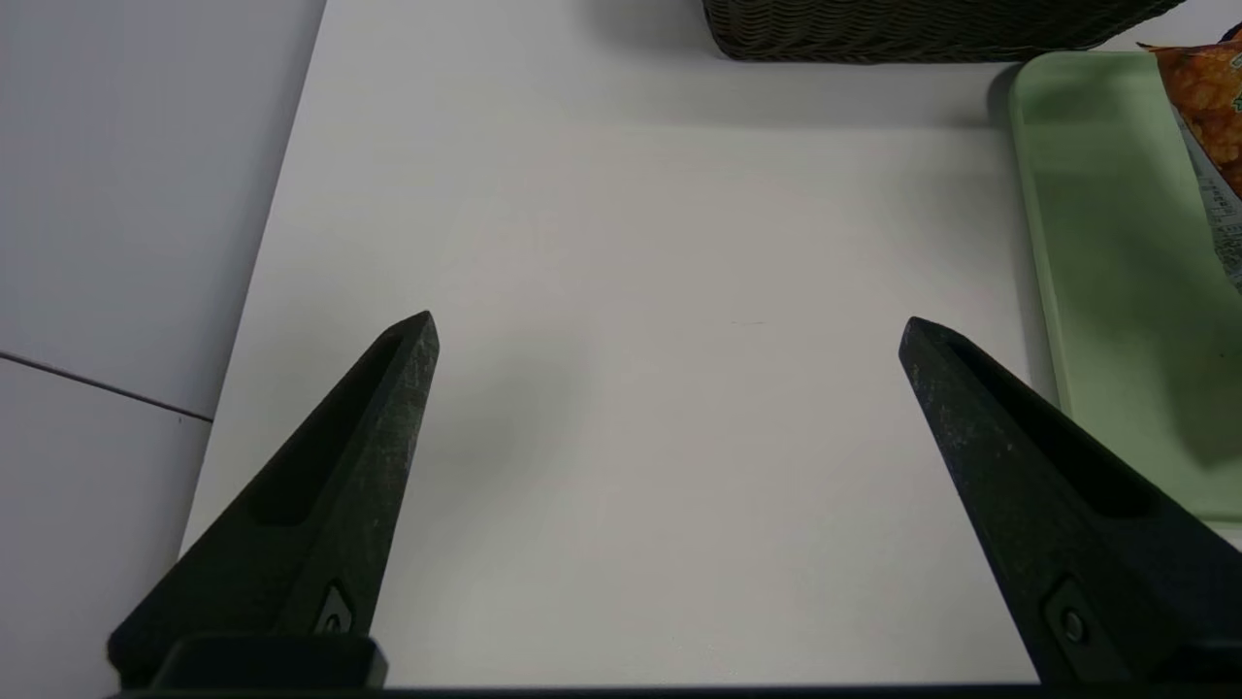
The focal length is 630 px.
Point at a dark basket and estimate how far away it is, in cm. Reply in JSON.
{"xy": [765, 30], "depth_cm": 35.0}
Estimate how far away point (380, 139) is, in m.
0.378
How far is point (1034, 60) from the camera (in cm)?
36.2
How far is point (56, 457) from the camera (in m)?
0.246
